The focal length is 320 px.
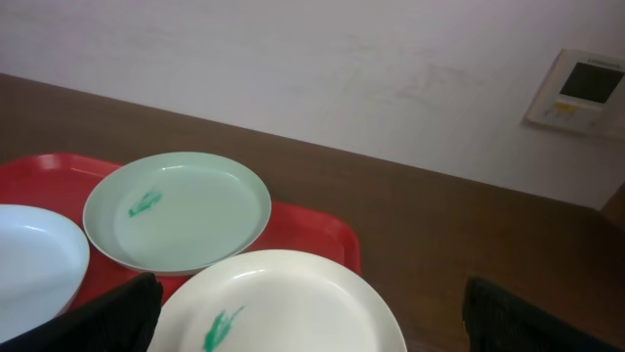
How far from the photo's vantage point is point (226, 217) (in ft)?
1.22

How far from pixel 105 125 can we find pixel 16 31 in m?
0.28

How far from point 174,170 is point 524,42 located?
1.902ft

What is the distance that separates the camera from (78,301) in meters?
0.25

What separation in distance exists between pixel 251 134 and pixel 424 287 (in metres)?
0.41

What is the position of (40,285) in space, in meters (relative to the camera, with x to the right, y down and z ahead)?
(-0.221, 0.090, 0.257)

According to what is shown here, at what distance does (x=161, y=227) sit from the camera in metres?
0.34

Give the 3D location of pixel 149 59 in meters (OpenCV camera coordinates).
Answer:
(-0.297, -0.214, 0.584)

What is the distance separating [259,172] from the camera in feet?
1.61

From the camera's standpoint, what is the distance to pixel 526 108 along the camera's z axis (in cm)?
56.6

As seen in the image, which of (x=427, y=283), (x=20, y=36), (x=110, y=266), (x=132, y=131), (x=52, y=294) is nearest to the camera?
(x=52, y=294)

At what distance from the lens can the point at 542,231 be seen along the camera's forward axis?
1.699 ft

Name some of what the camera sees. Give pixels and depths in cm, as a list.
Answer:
- white plate (273, 303): 27.9 cm
- green plate (176, 210): 36.4 cm

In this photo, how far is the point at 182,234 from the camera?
33.9 centimetres

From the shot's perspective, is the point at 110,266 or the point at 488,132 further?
the point at 488,132

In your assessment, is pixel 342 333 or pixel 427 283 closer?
pixel 342 333

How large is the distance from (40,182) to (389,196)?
46.9cm

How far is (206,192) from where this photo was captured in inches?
15.57
